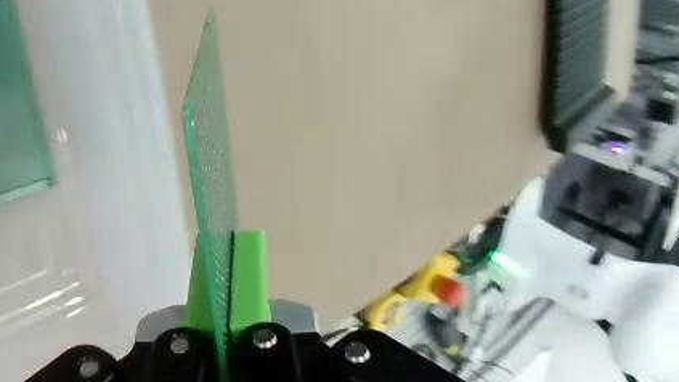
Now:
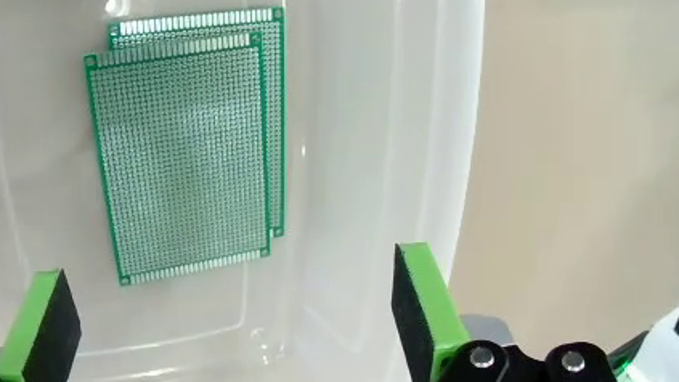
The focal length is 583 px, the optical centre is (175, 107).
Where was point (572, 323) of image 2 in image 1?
[395, 215]
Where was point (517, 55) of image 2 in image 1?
out of view
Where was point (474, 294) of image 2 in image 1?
[272, 202]
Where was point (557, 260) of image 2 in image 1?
[355, 159]
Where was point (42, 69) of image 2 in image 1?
out of view
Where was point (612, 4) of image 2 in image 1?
out of view
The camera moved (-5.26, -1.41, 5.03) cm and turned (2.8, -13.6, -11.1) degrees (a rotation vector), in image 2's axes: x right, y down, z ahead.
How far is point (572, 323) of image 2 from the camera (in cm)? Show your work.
Same point in image 1: (395, 215)
Lens distortion: too large to triangulate
Depth ≈ 41.3 cm
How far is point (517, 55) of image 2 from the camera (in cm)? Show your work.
Same point in image 1: out of view, so can't triangulate
Depth ≈ 30.5 cm
